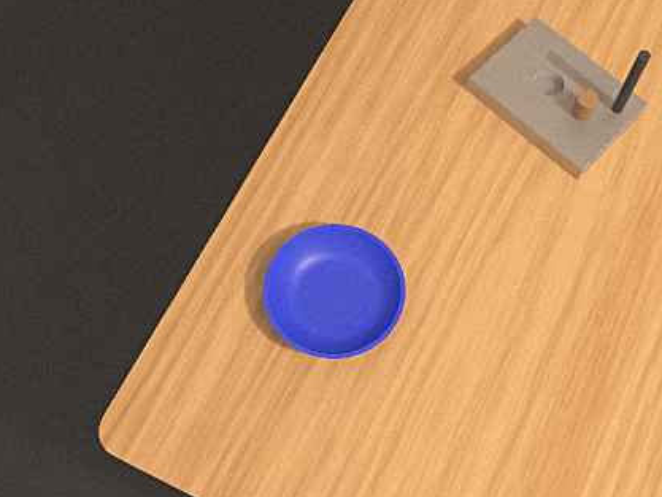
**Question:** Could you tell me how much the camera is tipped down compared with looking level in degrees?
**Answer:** 68

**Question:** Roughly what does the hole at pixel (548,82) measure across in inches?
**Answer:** 0.9

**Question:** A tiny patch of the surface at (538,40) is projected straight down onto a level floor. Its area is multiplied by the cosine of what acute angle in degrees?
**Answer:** 0

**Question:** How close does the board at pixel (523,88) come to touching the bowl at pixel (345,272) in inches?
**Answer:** 5.3

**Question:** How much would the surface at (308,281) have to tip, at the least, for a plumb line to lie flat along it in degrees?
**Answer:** 88

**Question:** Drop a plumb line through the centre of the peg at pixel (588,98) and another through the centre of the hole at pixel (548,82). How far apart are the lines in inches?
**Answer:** 1.3

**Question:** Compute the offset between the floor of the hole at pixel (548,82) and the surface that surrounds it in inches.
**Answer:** 0.3

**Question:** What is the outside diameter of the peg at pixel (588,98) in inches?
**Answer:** 0.6

